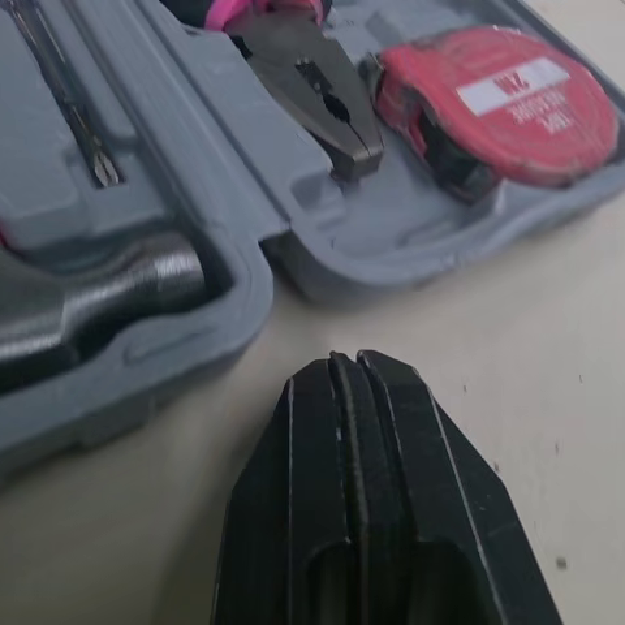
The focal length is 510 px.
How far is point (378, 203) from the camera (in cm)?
12.5
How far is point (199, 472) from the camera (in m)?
0.094
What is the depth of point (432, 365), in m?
0.117
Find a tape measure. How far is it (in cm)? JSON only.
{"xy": [492, 104], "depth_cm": 13.1}
